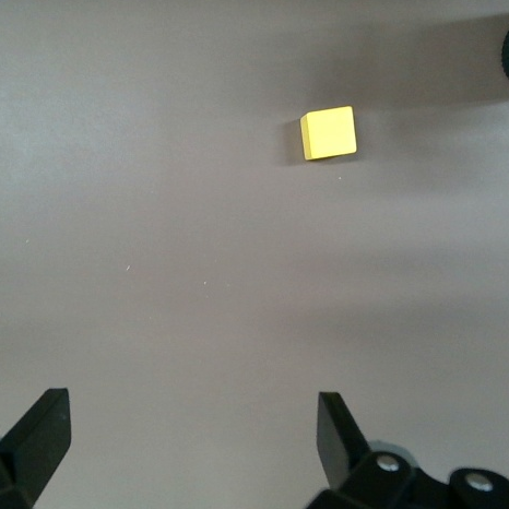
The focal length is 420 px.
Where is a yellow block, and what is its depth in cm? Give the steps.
Location: (328, 129)
Opposite edges: (302, 136), (354, 129)
Size in pixels = √((354 − 302)² + (136 − 129)²) = 52 px
Actual size ≈ 5.6 cm
Distance from the camera = focal length × actual size / size in pixels = 420 × 5.6 / 52 = 45.2 cm
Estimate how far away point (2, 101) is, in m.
0.506
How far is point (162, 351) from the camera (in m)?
0.557
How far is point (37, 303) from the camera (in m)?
0.548
